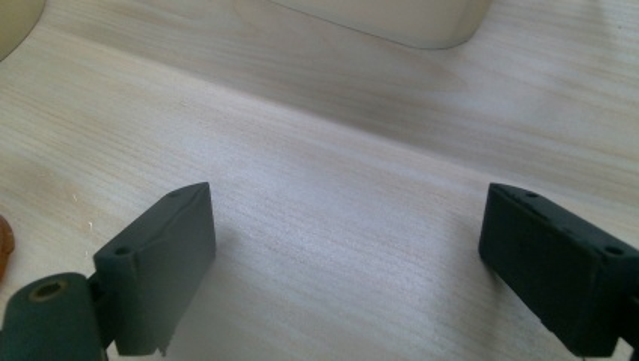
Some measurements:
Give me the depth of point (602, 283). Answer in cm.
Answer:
6.0 cm
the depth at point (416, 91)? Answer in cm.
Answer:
13.8 cm
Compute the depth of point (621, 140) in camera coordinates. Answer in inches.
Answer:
5.0 in
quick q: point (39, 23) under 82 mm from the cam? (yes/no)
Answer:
No
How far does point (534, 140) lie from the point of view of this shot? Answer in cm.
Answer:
12.7 cm
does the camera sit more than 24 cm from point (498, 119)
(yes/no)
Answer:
No
